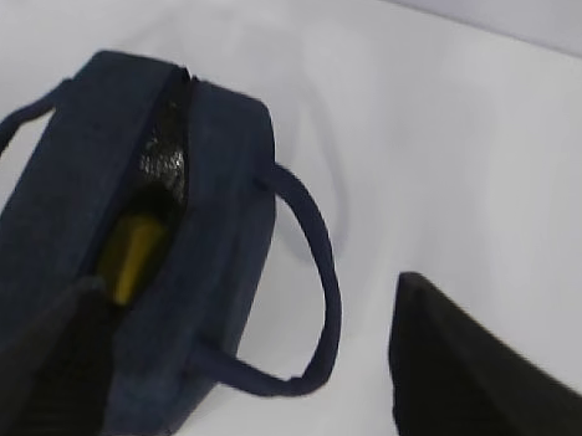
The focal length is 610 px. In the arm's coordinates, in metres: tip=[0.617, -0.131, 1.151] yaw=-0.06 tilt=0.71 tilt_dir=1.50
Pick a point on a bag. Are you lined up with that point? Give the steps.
Bag: at (215, 199)
Spot straight below the gripper: (238, 355)
Gap right in the picture ≈ -0.012 m
Gap up in the picture ≈ 0.075 m
Picture right, in the arm's axes = (cos(yaw), sin(yaw)) = (cos(-0.06), sin(-0.06)) = (0.998, -0.060)
Picture up, in the arm's axes = (-sin(yaw), cos(yaw)) = (0.060, 0.998)
Move = gap right * picture right + gap up * picture up = -0.012 * (0.998, -0.060) + 0.075 * (0.060, 0.998) = (-0.007, 0.076) m
New position = tip + move = (0.617, -0.131) + (-0.007, 0.076) = (0.610, -0.055) m
Distance to move = sqrt((-0.007)^2 + 0.076^2) = 0.076 m
Lined up (within 0.02 m)? 0.076 >= 0.02, so no
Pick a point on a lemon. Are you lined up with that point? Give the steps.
Lemon: at (129, 250)
Spot straight below the gripper: (238, 355)
Gap right in the picture ≈ -0.073 m
Gap up in the picture ≈ 0.069 m
Picture right, in the arm's axes = (cos(yaw), sin(yaw)) = (cos(-0.06), sin(-0.06)) = (0.998, -0.060)
Picture up, in the arm's axes = (-sin(yaw), cos(yaw)) = (0.060, 0.998)
Move = gap right * picture right + gap up * picture up = -0.073 * (0.998, -0.060) + 0.069 * (0.060, 0.998) = (-0.069, 0.073) m
New position = tip + move = (0.617, -0.131) + (-0.069, 0.073) = (0.548, -0.058) m
Distance to move = sqrt((-0.069)^2 + 0.073^2) = 0.100 m
Lined up (within 0.02 m)? 0.100 >= 0.02, so no
